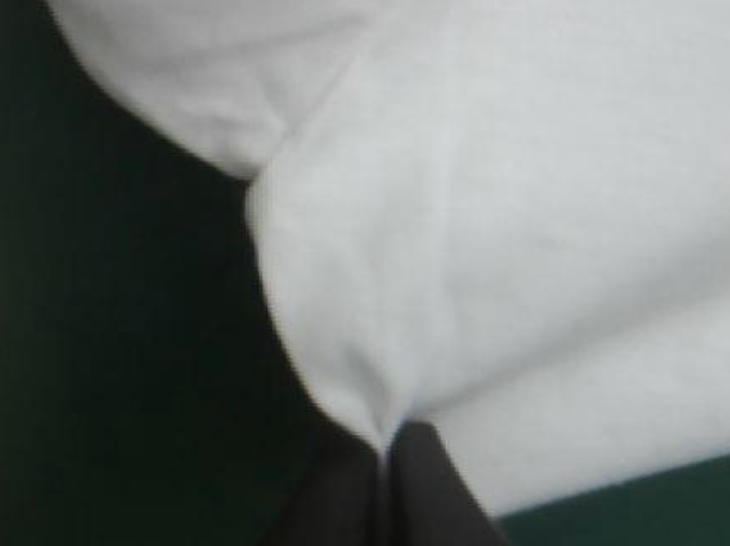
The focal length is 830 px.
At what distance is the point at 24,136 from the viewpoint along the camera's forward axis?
146mm

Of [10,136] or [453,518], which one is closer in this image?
[453,518]

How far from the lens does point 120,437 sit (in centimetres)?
15.7

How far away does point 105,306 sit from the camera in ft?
0.501

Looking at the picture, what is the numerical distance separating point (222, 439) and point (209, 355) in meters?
0.017

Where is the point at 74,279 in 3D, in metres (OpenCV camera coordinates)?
(-0.052, 0.001, 0.151)

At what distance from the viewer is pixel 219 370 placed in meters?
0.158

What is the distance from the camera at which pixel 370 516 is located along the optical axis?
0.098m

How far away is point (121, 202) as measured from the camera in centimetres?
14.9

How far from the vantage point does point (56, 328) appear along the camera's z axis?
0.498ft

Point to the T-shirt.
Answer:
(606, 205)

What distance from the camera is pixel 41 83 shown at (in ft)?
0.474

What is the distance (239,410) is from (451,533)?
0.080 meters

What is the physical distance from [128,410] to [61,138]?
5.1cm

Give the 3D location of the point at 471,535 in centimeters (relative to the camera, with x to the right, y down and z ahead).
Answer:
(1.1, 2.7, 8.6)

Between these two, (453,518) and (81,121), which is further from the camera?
(81,121)

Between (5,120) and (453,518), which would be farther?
(5,120)

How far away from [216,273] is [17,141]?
41 mm
